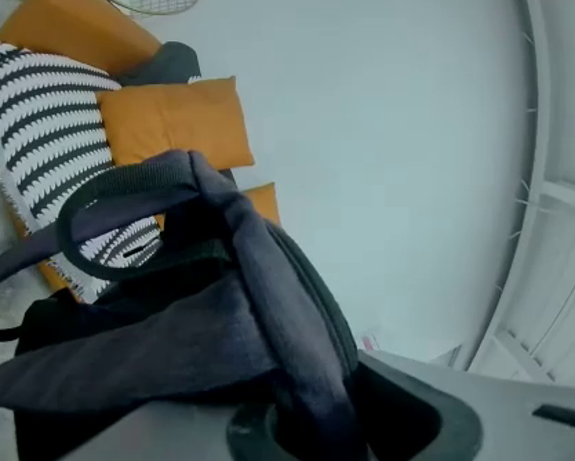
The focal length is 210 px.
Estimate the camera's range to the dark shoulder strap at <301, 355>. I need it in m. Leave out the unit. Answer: 0.08
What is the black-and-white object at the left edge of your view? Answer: A patterned cushion
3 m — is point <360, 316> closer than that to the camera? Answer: yes
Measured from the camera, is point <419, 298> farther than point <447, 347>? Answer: no
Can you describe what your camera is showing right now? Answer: A dark fabric item with straps is close to the camera, with orange and black-and-white patterned cushions behind it against a pale wall.
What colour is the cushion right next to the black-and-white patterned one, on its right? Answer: Orange
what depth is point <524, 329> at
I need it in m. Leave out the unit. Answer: 1.15
